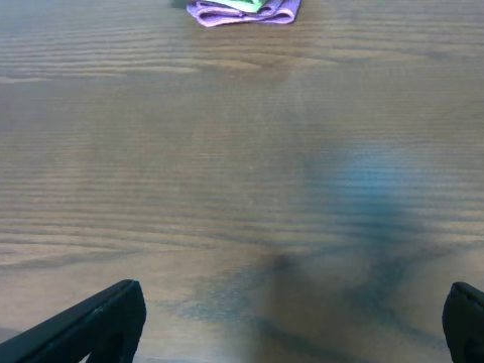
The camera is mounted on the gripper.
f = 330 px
how far to strafe and how far to raise or lower to aim at the purple cloth at (x=213, y=14)
[centimetres]
=> 8.2 centimeters to the left and 8.0 centimeters up
Determine the axial distance between the fingertips and the purple cloth at (x=213, y=14). [centimetres]
=> ~31.4 centimeters
